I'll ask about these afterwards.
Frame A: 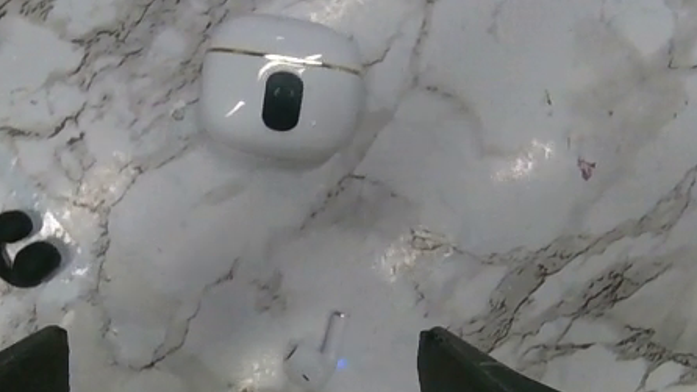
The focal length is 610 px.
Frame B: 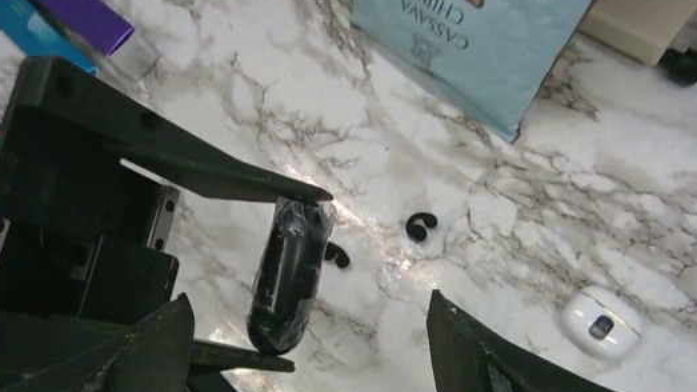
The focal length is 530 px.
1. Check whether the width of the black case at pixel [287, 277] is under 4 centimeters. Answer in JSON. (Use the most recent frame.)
{"answer": true}
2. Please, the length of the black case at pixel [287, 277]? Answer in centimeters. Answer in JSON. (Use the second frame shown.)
{"answer_cm": 6.1}
